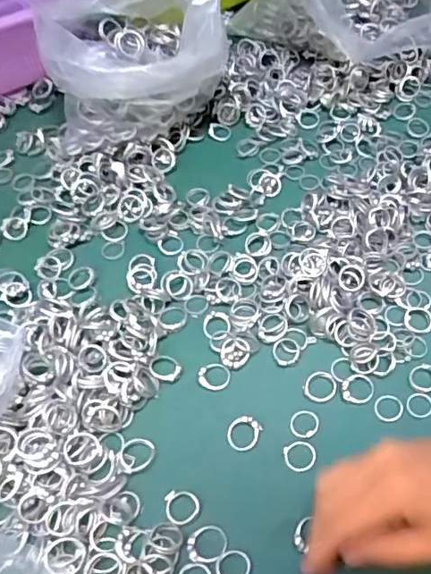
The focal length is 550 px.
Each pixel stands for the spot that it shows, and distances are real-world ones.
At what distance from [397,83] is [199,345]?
13.68 inches

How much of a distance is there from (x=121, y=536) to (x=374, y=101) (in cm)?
45.0

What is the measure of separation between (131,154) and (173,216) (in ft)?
0.25

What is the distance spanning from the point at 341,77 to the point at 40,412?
0.42 metres

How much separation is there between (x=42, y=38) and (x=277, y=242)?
0.823 feet

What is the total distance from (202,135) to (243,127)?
0.04m

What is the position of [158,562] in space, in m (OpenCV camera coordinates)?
(-0.032, 0.163, 0.320)

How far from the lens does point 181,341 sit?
1.358 ft

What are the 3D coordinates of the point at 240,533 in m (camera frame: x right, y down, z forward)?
(0.016, 0.152, 0.325)

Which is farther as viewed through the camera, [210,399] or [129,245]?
[129,245]

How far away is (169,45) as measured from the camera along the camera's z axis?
527 mm

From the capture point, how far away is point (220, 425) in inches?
14.54

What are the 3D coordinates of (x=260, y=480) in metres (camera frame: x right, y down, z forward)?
(0.030, 0.126, 0.343)

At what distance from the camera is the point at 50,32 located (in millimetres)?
495

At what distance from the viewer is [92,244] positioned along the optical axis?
1.578 ft

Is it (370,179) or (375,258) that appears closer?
(375,258)

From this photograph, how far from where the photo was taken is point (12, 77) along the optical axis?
0.60m

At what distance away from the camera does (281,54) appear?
1.958ft

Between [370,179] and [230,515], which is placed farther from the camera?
[370,179]

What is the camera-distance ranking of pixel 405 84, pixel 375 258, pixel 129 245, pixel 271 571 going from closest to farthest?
1. pixel 271 571
2. pixel 375 258
3. pixel 129 245
4. pixel 405 84

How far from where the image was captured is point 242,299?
42.5cm

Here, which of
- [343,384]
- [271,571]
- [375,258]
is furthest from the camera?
[375,258]

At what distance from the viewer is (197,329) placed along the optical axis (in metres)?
0.42
